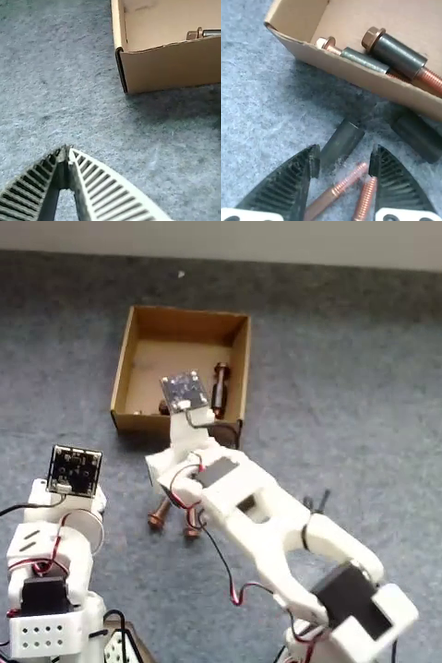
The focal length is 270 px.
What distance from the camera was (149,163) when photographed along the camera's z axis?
0.598ft

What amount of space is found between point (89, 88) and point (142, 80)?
0.047 metres

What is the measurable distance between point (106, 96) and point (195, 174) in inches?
3.37

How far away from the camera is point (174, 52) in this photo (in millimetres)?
174

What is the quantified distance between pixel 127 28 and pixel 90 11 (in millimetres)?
50

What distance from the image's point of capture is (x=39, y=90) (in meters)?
0.232

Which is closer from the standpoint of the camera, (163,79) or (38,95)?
(163,79)

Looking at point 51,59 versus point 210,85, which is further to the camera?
point 51,59

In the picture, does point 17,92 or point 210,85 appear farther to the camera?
point 17,92

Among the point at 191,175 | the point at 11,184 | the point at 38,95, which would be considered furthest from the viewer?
the point at 38,95

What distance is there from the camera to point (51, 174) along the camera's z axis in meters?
0.108

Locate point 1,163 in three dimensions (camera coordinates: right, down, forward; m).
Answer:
(-0.083, 0.040, 0.202)

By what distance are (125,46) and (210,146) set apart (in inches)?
3.53

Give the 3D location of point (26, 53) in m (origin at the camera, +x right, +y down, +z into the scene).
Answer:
(-0.081, -0.055, 0.259)

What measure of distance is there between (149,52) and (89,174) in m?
0.094

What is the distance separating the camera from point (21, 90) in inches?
9.30

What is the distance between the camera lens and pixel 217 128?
0.615 ft

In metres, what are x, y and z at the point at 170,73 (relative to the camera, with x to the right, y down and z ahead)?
(0.040, -0.025, 0.192)

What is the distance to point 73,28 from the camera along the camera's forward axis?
0.870ft

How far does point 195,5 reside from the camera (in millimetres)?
246

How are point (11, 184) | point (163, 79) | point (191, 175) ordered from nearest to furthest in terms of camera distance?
point (11, 184) → point (191, 175) → point (163, 79)

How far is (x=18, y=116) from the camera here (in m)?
0.222
